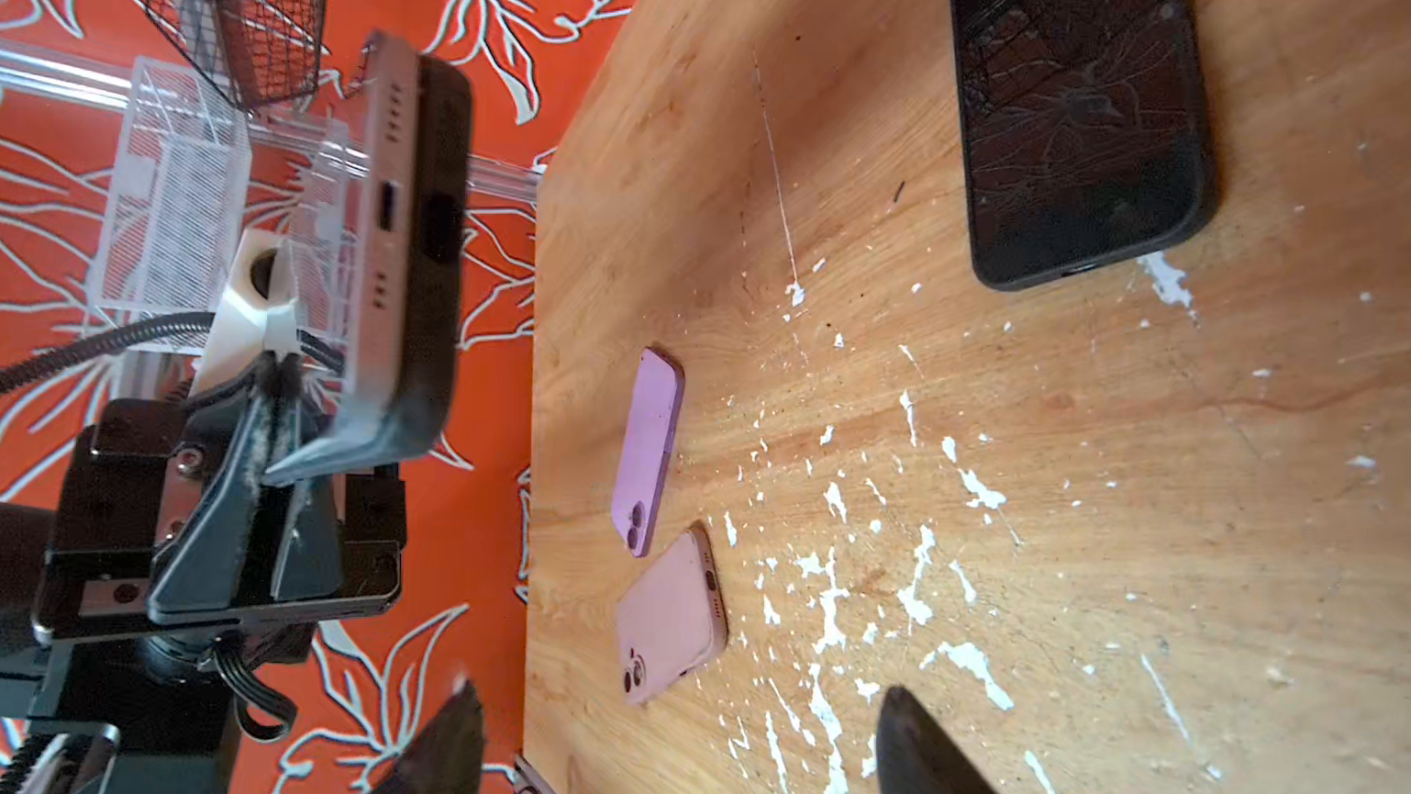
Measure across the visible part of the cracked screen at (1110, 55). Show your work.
Physical size: about 8.1 cm
Endpoints: (956, 69), (1197, 48)
Apparent size = sqrt((1197 - 956)^2 + (69 - 48)^2) = 242 px
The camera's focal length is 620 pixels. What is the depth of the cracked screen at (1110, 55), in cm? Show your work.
Depth = focal length * physical size / apparent size = 620 * 8.1 / 242 = 20.8 cm
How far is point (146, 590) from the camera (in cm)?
18.5
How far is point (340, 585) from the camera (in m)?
0.20
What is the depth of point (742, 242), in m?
0.40
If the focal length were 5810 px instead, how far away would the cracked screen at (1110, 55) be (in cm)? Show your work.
Depth = focal length * physical size / apparent size = 5810 * 8.1 / 242 = 194.5 cm
